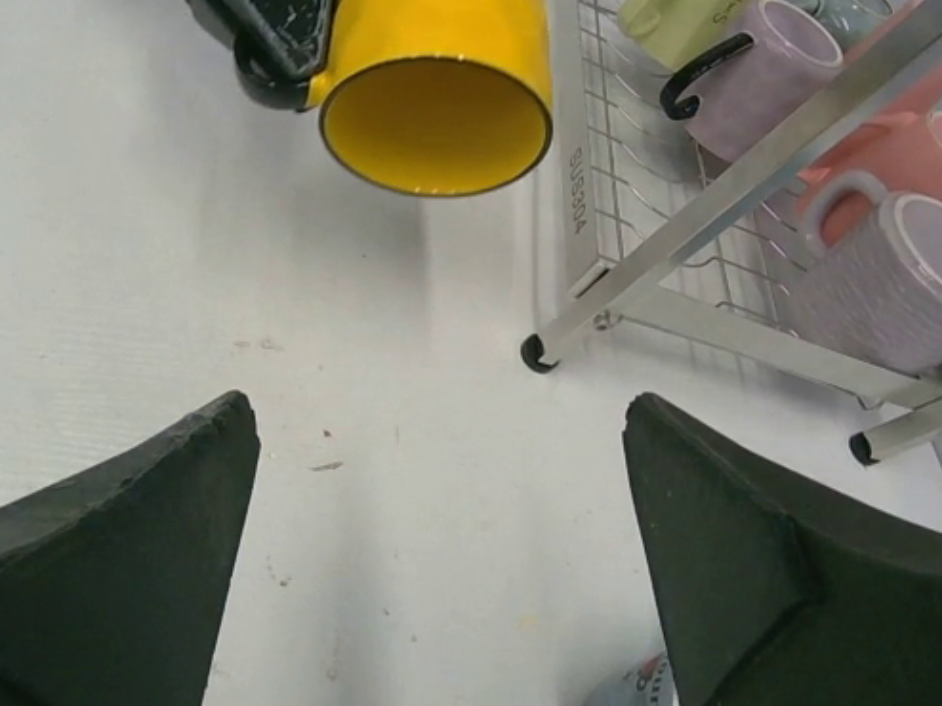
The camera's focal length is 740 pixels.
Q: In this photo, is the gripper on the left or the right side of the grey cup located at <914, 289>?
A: Left.
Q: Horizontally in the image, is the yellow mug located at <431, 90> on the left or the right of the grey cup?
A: Left.
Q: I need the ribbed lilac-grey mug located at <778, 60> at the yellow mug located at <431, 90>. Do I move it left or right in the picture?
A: Left.
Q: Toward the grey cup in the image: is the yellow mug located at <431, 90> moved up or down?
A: Down.
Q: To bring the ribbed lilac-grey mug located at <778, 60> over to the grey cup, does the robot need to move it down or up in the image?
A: Down.
